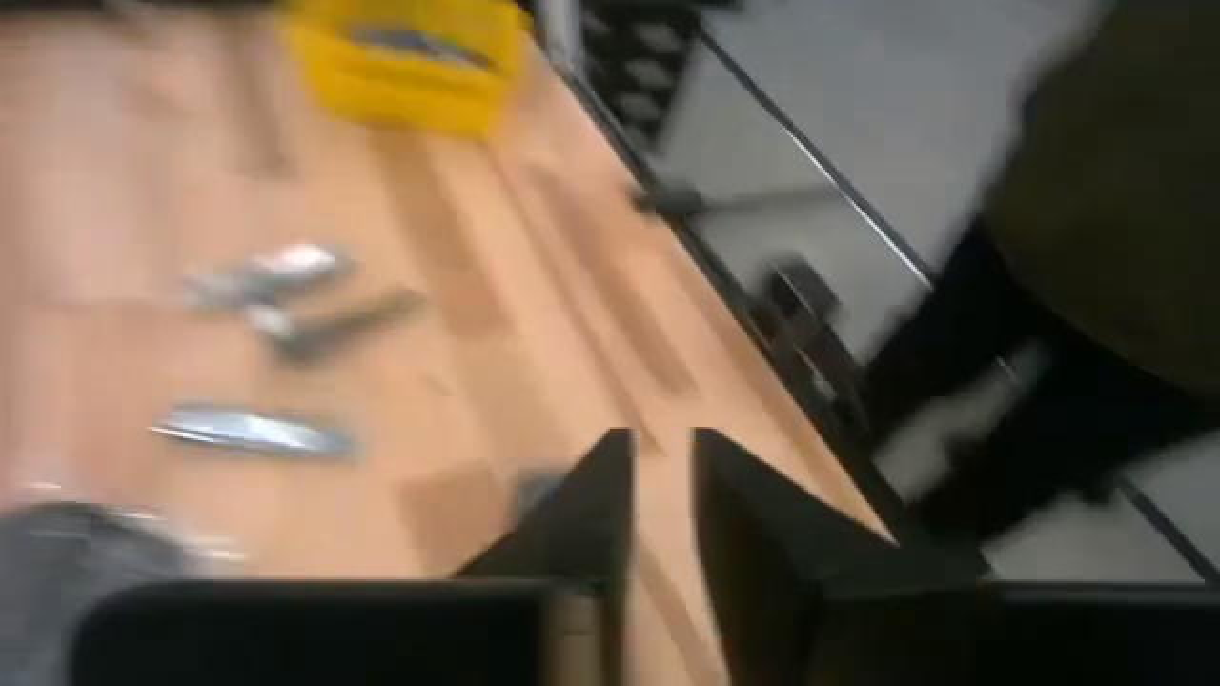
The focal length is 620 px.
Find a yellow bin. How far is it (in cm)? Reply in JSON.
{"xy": [384, 82], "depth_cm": 41.1}
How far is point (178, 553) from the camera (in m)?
0.244
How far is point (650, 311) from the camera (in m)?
0.393
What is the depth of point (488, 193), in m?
0.421
